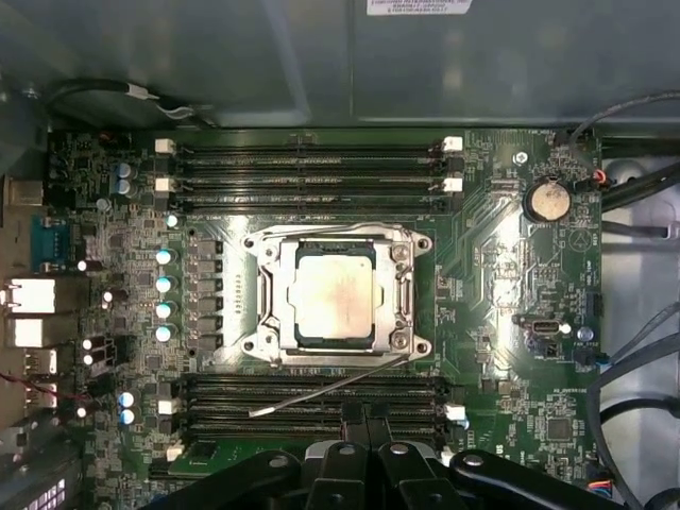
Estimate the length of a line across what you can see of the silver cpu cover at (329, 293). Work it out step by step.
Real size: about 8.2 cm
Opposite edges: (259, 293), (413, 295)
Size in pixels = sqrt((413 - 259)^2 + (295 - 293)^2) = 154 px
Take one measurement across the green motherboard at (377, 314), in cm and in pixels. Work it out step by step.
Real size: about 28.1 cm
Opposite edges: (82, 320), (600, 311)
Size in pixels = sqrt((600 - 82)^2 + (320 - 311)^2) = 518 px
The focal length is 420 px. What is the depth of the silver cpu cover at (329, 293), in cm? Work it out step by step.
Depth = focal length * real size / size in pixels = 420 * 8.2 / 154 = 22.4 cm
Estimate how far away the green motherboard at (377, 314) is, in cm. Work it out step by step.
Depth = focal length * real size / size in pixels = 420 * 28.1 / 518 = 22.8 cm
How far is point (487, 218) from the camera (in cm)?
22.7
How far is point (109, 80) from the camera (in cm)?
17.8
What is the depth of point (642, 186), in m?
0.23
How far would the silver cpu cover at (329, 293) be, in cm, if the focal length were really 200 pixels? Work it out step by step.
Depth = focal length * real size / size in pixels = 200 * 8.2 / 154 = 10.6 cm
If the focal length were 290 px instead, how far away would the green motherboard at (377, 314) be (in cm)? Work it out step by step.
Depth = focal length * real size / size in pixels = 290 * 28.1 / 518 = 15.7 cm
